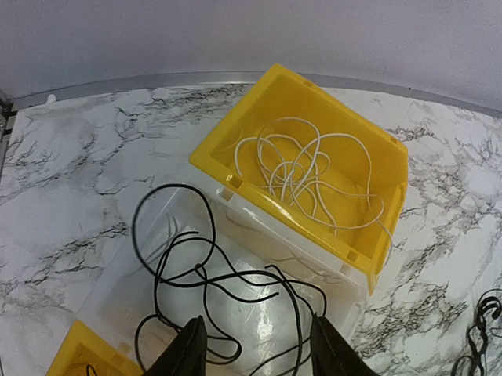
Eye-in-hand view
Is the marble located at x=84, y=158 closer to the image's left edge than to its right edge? yes
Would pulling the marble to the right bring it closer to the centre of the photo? yes
